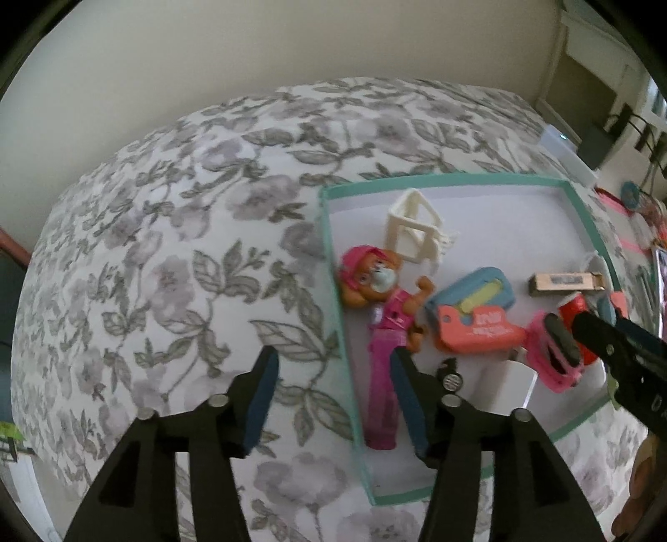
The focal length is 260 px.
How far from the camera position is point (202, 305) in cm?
20.2

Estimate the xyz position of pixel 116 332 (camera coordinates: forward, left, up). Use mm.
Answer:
(201, 234, -50)

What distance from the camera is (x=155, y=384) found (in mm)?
178

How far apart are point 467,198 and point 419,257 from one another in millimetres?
94

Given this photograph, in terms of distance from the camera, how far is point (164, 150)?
31.7 centimetres

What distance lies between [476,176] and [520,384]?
177mm

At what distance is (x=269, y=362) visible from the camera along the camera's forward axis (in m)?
0.099

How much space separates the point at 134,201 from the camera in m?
0.278

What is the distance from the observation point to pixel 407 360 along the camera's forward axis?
0.101m

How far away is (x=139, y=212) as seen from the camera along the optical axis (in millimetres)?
251

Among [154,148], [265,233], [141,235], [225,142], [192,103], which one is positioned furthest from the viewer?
[192,103]

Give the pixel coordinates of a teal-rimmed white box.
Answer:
(334, 267)

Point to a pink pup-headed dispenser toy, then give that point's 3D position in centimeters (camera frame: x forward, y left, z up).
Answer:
(382, 375), at (14.2, -2.9, -5.2)

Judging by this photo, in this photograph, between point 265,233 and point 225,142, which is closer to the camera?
point 265,233

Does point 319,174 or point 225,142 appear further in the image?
point 225,142

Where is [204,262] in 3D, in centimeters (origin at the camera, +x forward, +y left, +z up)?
(21.8, 11.9, 2.2)

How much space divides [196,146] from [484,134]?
0.404 meters

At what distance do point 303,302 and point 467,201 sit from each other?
17.7 centimetres

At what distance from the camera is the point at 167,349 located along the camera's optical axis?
189 millimetres
